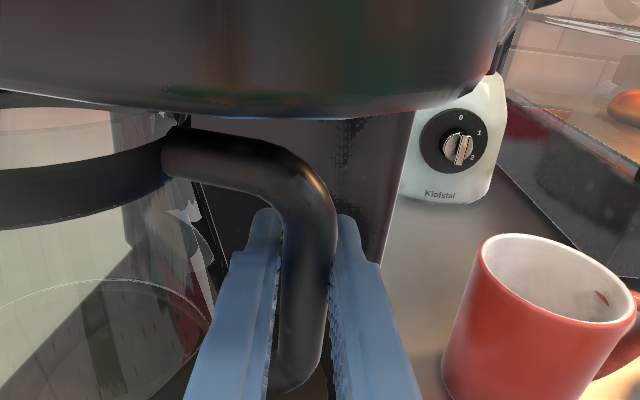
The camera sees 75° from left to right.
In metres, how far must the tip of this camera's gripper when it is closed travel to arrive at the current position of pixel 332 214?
0.043

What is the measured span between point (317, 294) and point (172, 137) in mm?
66

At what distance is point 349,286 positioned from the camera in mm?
117

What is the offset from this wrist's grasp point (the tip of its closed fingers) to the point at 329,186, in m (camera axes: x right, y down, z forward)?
(0.012, -0.020, 0.077)

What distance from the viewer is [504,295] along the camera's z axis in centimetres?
21.0

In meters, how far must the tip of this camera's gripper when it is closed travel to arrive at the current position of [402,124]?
0.092

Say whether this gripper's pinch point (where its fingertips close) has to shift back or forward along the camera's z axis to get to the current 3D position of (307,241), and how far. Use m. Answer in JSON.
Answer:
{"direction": "back", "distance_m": 0.043}

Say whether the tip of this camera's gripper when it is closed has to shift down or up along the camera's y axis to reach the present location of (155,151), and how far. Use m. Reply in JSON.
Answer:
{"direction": "up", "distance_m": 0.026}

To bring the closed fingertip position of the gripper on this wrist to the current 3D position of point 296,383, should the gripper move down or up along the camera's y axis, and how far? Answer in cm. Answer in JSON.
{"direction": "down", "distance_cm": 5.6}

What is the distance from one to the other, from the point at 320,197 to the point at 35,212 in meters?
0.072

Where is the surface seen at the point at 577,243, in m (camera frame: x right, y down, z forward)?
(0.259, 0.044, 0.418)

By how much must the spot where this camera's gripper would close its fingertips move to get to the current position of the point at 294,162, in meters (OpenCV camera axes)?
(-0.001, -0.023, -0.047)

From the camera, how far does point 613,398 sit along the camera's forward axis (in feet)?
0.907

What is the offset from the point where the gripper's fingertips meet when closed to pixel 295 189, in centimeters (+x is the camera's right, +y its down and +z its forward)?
(-0.1, -1.5, -4.9)

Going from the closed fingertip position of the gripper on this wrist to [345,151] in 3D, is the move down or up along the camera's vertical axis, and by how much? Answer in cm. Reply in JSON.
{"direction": "up", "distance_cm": 3.9}

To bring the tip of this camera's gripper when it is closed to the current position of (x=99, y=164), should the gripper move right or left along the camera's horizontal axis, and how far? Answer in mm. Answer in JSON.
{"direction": "left", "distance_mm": 49}

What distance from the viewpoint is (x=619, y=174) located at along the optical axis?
14.72 inches

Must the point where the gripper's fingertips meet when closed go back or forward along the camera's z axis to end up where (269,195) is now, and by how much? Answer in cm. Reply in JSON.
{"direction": "back", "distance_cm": 4.7}

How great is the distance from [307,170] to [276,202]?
0.013 meters

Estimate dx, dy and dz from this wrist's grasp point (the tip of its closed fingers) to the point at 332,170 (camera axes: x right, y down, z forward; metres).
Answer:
(0.014, -0.029, 0.072)
